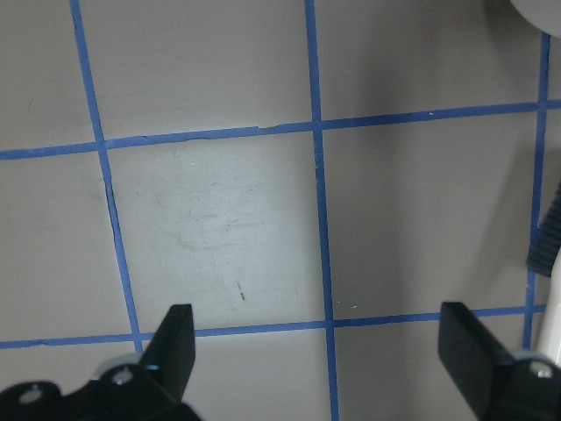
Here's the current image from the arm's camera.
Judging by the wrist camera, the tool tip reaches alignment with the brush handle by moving down.
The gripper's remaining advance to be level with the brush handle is 26 centimeters.
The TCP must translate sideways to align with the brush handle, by 26 centimeters right.
